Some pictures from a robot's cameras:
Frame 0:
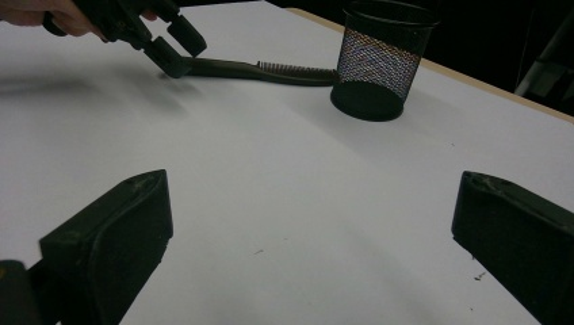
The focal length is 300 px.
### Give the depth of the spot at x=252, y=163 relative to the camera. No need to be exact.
243 mm

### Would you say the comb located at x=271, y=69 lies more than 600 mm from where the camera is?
No

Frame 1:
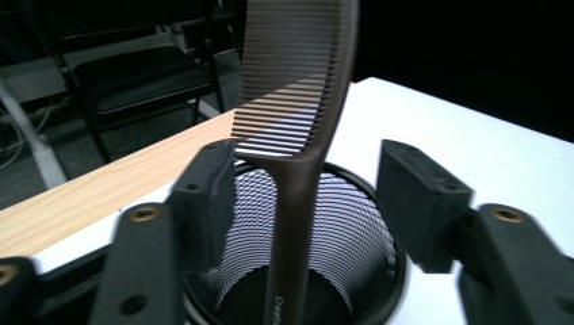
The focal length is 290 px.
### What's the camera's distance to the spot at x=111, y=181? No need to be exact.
302 mm

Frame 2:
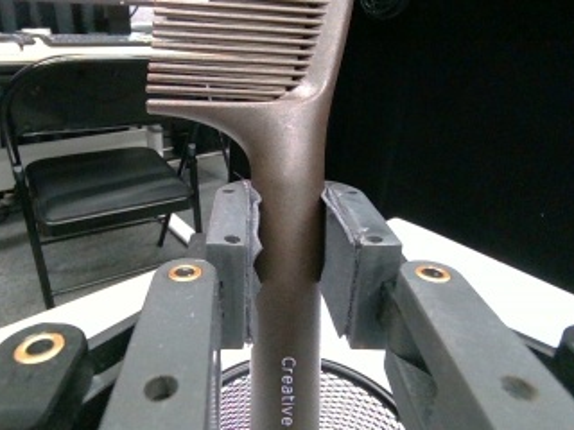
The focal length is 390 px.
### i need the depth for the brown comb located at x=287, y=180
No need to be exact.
98 mm

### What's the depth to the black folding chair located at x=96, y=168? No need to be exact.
1056 mm

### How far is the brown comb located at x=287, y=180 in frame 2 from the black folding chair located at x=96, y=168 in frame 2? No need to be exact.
1104 mm

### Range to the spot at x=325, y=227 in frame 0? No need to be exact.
198 mm

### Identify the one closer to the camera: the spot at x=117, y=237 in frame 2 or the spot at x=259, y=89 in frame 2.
The spot at x=259, y=89 in frame 2

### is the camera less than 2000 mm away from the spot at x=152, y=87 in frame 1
Yes

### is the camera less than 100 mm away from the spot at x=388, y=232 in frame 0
No

